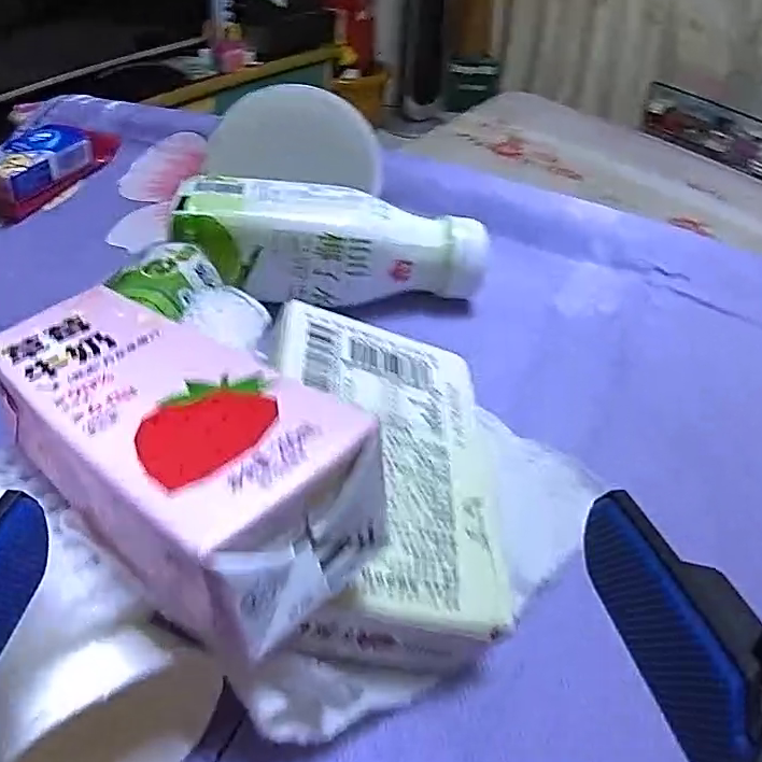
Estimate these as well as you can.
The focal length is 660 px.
Is the white paper cup @ column 95, row 732's center x pixel coordinate greater than the green-and-white bottle @ column 321, row 253's? Answer: no
To slide the white paper cup @ column 95, row 732 toward the centre of the photo, which side of it should I push, left or right? Answer: left
If the white paper cup @ column 95, row 732 were perfectly sharp in this shot, would any blur on the green-and-white bottle @ column 321, row 253 come from it being in front of the focus or behind the focus? Answer: behind the focus
